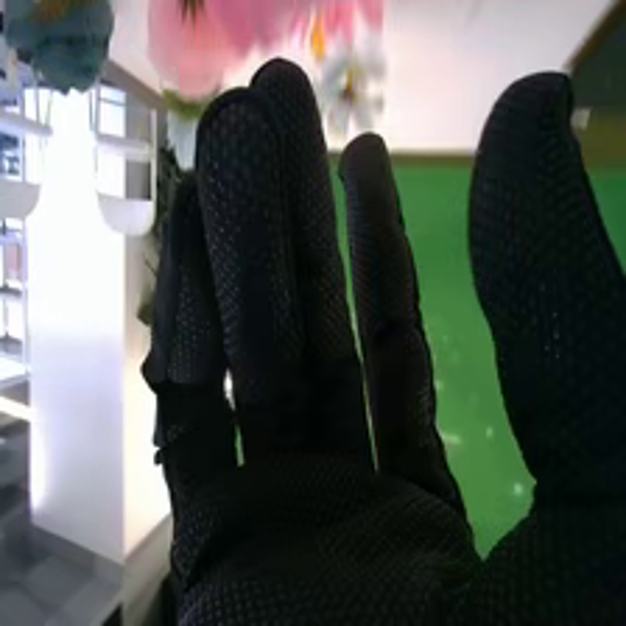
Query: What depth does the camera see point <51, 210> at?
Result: 2.775 meters
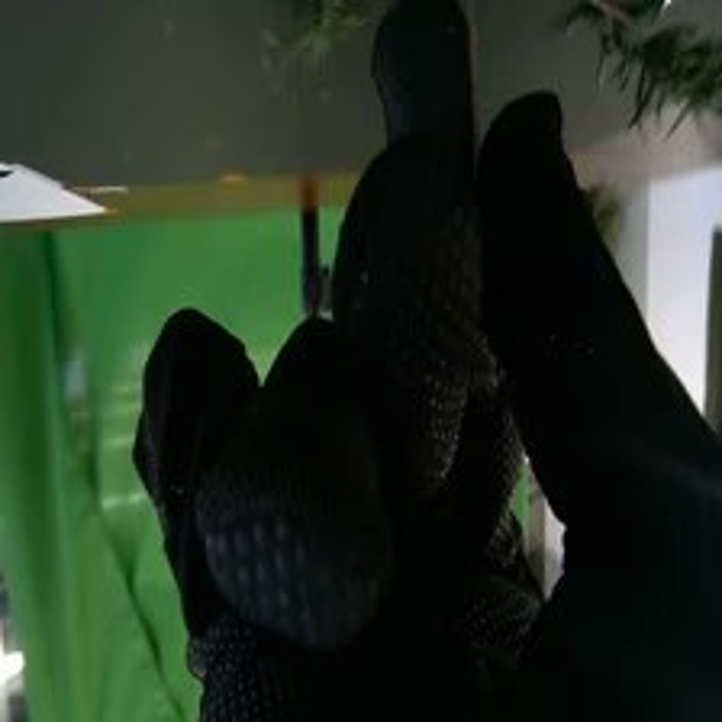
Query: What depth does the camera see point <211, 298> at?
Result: 1.189 meters
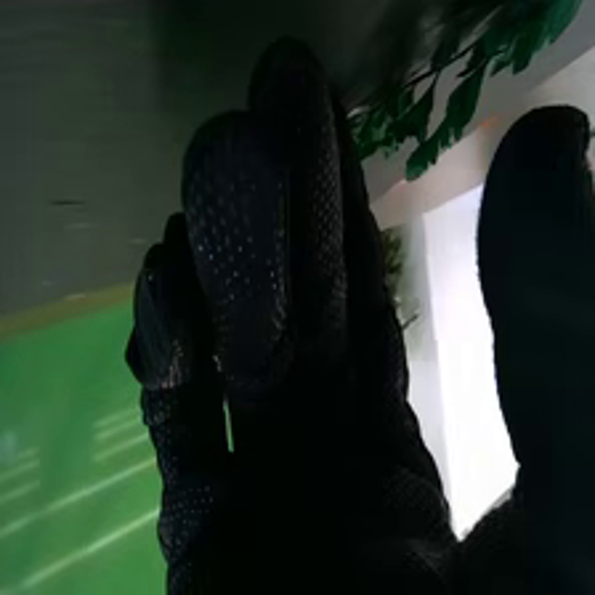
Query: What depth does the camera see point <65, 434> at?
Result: 1.029 meters
